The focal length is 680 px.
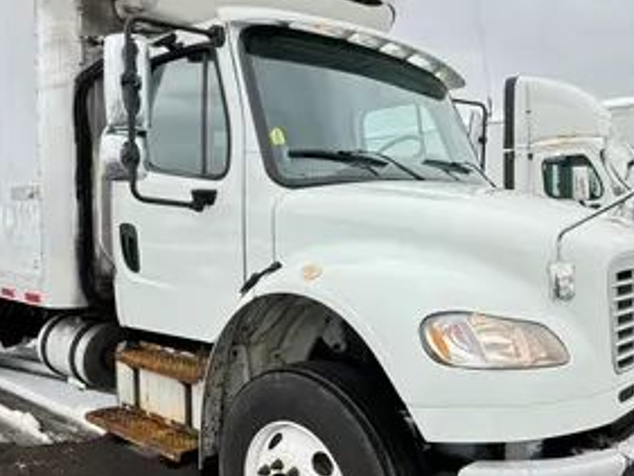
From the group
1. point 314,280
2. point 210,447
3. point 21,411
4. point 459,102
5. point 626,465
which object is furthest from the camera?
point 21,411

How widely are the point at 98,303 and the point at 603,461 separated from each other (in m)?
3.31

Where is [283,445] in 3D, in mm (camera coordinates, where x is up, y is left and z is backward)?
(-864, 136, -2795)

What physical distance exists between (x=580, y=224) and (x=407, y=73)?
173cm

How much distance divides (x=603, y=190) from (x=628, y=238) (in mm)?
4171

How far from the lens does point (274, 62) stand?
3421mm

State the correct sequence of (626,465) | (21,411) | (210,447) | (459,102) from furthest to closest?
(21,411) → (459,102) → (210,447) → (626,465)

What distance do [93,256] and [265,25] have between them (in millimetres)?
1949

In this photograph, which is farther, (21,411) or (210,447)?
(21,411)

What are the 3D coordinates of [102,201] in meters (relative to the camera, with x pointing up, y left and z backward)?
(0.22, 1.34, -4.36)

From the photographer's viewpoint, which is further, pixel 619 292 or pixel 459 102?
pixel 459 102

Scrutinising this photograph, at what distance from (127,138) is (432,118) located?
1.73 metres

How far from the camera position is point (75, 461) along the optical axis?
184 inches

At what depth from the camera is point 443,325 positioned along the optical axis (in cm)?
239

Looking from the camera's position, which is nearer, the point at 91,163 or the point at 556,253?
the point at 556,253

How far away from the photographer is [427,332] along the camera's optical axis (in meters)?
2.40

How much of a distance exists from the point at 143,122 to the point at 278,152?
2.73 feet

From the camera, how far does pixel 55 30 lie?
427 cm

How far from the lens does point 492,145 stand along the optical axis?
16.0 ft

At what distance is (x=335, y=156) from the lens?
336 cm

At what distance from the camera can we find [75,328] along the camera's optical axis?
4839mm

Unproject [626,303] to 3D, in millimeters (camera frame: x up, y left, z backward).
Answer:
(-257, -1218, -2608)

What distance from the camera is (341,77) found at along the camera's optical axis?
11.9 ft
